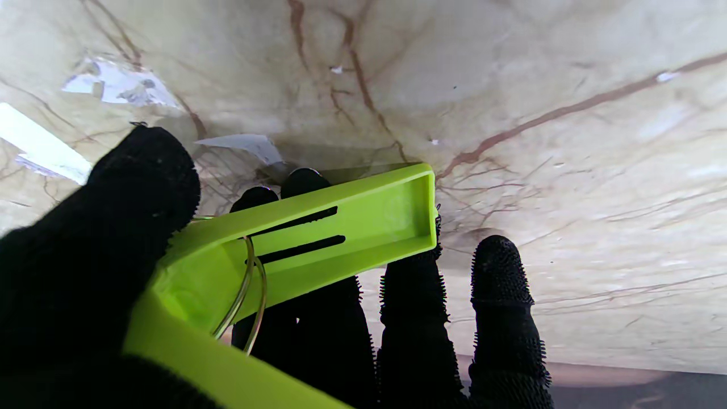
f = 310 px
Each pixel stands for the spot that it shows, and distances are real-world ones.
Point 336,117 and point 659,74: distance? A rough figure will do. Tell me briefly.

Best guess: 7 cm.

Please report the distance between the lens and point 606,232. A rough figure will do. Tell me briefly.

Point 606,232 sits about 12 cm away.

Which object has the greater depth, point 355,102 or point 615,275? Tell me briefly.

That would be point 615,275.

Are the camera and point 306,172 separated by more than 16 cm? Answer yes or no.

No.

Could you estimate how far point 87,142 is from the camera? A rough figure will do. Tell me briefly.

I'd estimate 10 cm.

